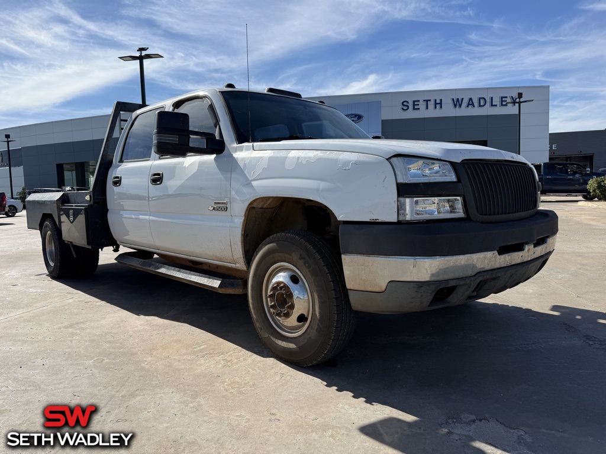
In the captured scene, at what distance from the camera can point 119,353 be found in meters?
3.29

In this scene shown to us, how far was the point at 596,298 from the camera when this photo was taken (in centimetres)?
447

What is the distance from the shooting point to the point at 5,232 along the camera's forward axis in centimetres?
1330

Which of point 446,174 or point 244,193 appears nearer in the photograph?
point 446,174

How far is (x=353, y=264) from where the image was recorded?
8.39 feet

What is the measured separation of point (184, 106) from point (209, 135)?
898mm

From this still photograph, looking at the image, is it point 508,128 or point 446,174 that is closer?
point 446,174

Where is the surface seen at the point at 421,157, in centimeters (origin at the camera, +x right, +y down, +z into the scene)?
(66, -39, 256)

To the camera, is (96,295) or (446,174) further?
(96,295)

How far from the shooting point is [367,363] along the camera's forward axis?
3008 mm

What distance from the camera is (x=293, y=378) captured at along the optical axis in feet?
9.25

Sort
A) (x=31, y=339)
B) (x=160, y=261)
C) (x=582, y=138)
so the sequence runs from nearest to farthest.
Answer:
(x=31, y=339) → (x=160, y=261) → (x=582, y=138)

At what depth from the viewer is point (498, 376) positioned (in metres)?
2.77

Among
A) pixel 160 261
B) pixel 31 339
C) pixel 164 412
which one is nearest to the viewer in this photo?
pixel 164 412

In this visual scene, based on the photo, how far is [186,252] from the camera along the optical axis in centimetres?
387

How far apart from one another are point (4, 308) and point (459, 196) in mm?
4438

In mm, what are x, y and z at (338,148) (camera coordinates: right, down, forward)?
(212, -468, 2711)

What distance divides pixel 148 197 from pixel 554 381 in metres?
3.48

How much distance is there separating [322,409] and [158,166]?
105 inches

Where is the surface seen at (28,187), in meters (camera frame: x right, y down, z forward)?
(-27.53, -3.94, 45.78)

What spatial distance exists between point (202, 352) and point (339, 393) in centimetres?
115

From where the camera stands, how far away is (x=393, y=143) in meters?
2.83

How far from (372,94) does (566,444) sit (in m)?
35.8
